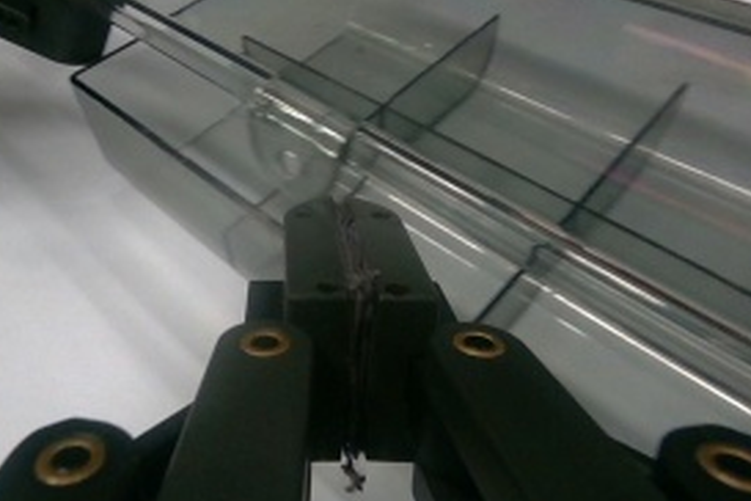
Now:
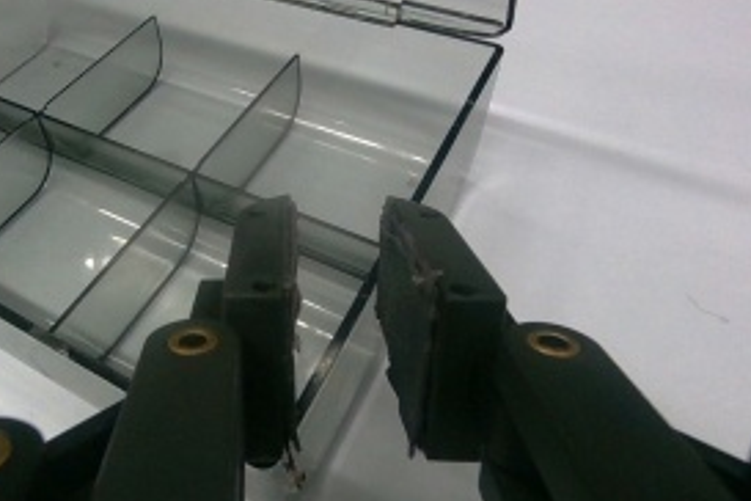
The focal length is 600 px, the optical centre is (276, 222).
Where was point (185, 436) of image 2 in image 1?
on the gripper
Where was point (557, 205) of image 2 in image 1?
out of view
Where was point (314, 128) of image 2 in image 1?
[673, 167]
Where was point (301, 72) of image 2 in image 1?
[676, 102]
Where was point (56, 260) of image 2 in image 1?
hidden
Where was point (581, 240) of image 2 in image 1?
out of view
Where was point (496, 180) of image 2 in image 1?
out of view
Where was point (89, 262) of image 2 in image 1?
hidden
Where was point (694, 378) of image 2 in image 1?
out of view
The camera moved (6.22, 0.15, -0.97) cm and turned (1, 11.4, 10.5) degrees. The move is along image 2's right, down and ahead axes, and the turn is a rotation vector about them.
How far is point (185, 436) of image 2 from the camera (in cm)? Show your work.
In image 1: it moves with the camera, so can't triangulate
Depth by eye: about 5.6 cm
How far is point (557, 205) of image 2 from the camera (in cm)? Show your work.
In image 1: out of view, so can't triangulate
Depth by eye: about 17.9 cm
